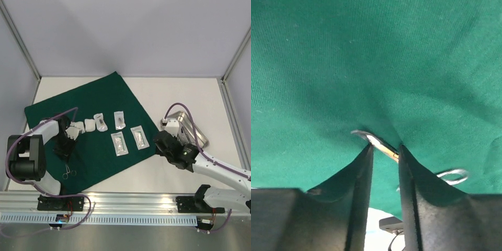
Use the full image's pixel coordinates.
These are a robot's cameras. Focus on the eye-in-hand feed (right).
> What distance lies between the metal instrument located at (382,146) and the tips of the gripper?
0.8 cm.
